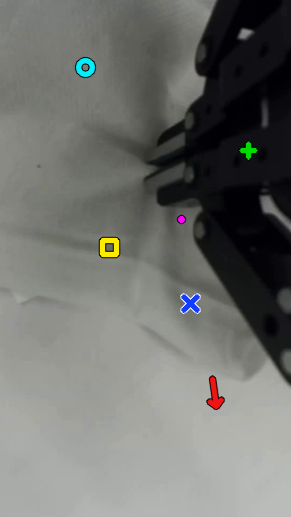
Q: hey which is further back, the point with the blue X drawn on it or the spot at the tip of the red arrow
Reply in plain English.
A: Of the point with the blue X drawn on it and the spot at the tip of the red arrow, the camera is farther from the spot at the tip of the red arrow.
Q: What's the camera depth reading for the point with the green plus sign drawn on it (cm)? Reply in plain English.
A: Measured from the camera, the point with the green plus sign drawn on it is 9.4 cm away.
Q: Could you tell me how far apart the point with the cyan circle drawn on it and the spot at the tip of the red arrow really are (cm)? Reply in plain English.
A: The distance separating the point with the cyan circle drawn on it and the spot at the tip of the red arrow is roughly 18.1 cm.
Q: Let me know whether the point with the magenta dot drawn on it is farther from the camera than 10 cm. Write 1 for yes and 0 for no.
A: 1
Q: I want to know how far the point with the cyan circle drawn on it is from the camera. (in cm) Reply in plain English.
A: Measured from the camera, the point with the cyan circle drawn on it is 15.0 cm away.
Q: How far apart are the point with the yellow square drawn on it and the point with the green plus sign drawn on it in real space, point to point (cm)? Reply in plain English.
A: The Euclidean distance from the point with the yellow square drawn on it to the point with the green plus sign drawn on it measures 8.8 cm.
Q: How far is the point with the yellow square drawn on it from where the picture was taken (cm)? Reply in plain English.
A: Seen from the camera, the point with the yellow square drawn on it lies at a depth of 16.9 cm.
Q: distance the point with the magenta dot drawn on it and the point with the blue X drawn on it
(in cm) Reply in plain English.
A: The distance of the point with the magenta dot drawn on it from the point with the blue X drawn on it is about 3.9 cm.
